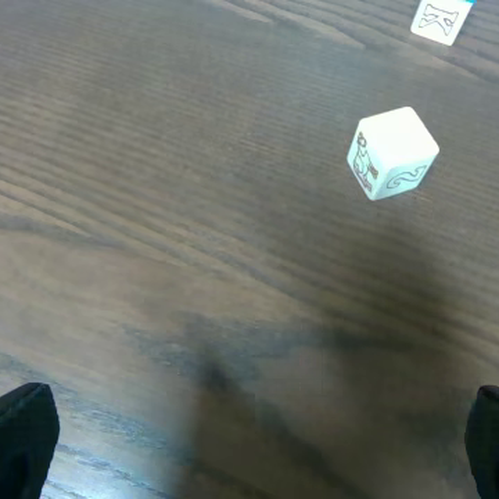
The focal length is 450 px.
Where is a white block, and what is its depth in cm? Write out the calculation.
Position in the image: (395, 150)
Endpoints: (352, 171), (428, 133)
Apparent size = sqrt((428 - 352)^2 + (171 - 133)^2) = 85 px
Real size ≈ 4.0 cm
Depth = focal length * real size / apparent size = 450 * 4.0 / 85 = 21.2 cm
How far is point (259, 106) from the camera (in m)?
0.25
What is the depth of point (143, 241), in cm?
21.3
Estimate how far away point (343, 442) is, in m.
0.18
